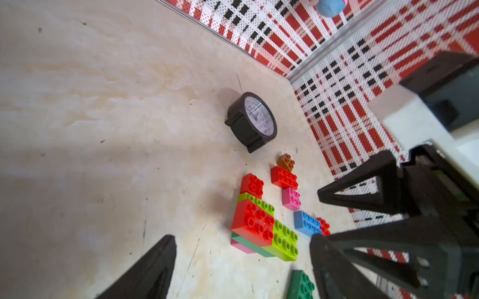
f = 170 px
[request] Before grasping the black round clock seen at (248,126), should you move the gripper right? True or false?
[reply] True.
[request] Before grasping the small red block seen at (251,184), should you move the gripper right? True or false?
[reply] True.
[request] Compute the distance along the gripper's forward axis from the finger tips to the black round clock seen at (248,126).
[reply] 22.3 cm.
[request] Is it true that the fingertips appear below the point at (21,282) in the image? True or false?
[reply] False.
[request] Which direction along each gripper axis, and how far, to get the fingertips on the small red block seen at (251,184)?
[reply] Right 1.6 cm, down 8.3 cm, forward 15.4 cm.
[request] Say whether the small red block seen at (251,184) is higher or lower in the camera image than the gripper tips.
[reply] Higher.
